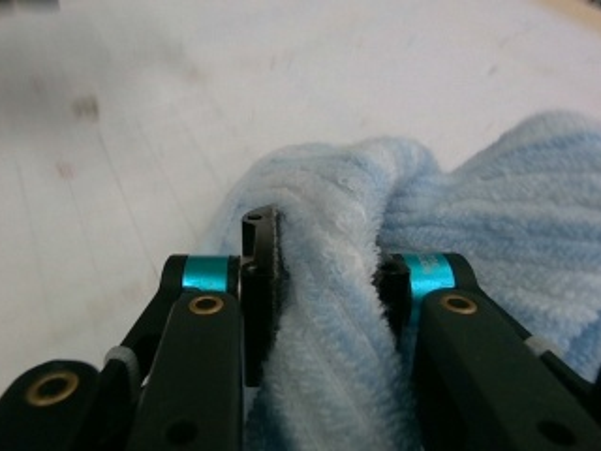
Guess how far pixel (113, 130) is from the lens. ~250 mm
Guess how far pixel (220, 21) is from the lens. ~337 mm
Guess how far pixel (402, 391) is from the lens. ~79 mm
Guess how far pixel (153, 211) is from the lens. ~208 mm
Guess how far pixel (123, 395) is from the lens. ~60 mm
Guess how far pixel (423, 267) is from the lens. ~87 mm
